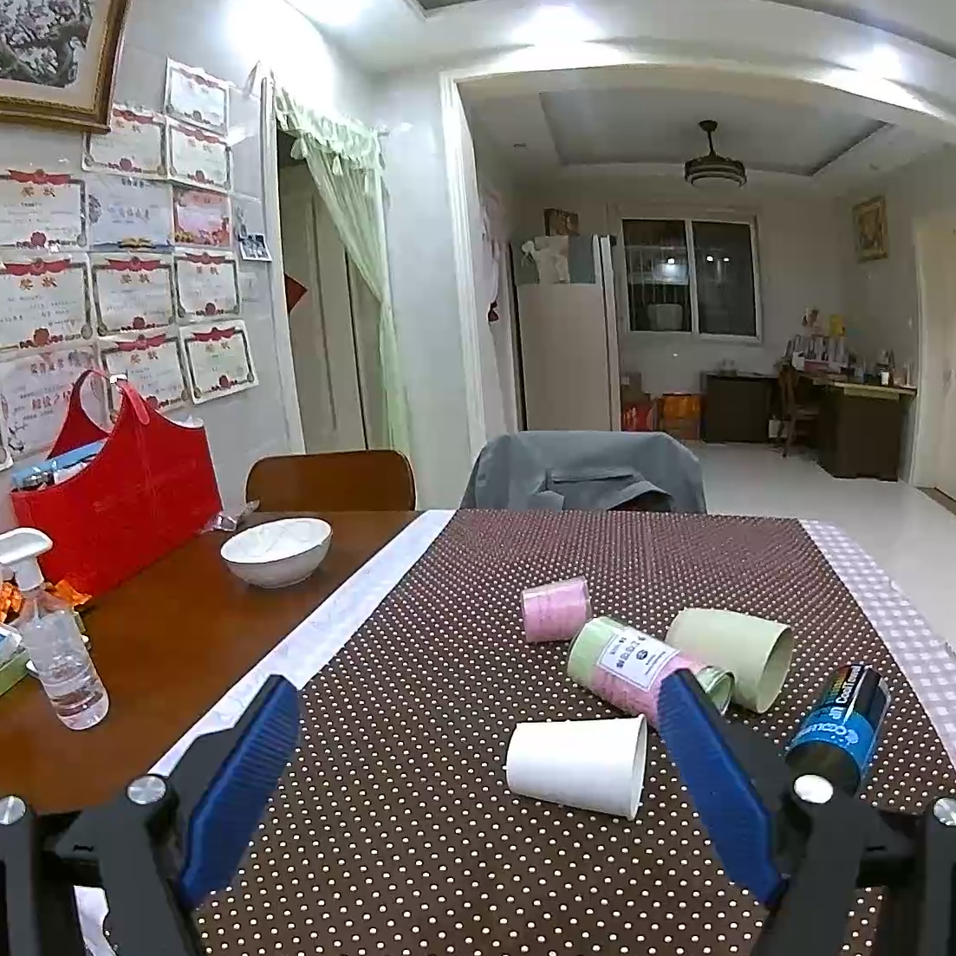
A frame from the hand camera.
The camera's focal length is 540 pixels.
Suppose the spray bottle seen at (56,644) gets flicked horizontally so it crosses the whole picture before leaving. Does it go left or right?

Right.

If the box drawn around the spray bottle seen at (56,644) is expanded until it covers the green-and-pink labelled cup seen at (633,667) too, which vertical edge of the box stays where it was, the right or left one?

Left.

